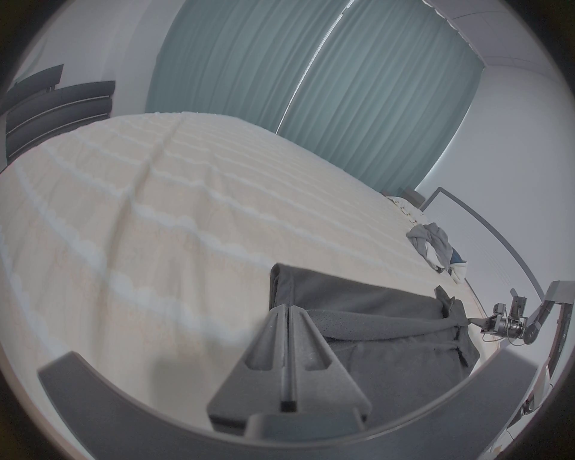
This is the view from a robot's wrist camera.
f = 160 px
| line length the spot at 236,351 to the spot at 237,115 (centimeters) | 174.5 |
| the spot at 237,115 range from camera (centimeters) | 127.2 |
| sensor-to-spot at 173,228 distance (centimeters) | 13.2 |
